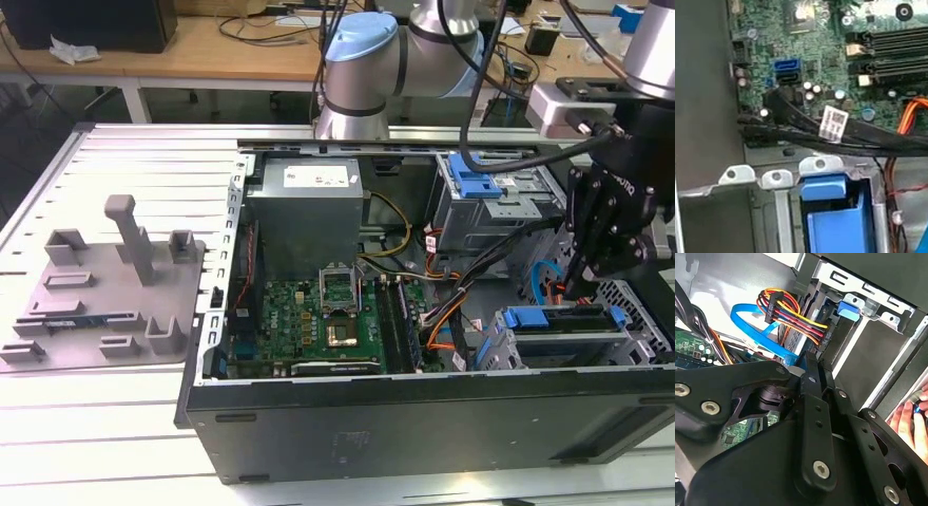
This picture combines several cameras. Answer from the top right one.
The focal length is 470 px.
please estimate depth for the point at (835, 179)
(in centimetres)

Depth: 17.9 centimetres.

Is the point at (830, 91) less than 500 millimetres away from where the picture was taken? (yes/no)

yes

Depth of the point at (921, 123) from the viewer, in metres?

Estimated at 0.296 metres.

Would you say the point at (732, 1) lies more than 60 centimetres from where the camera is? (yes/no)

no

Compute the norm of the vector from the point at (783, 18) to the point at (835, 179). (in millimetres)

Approximately 182 millimetres.

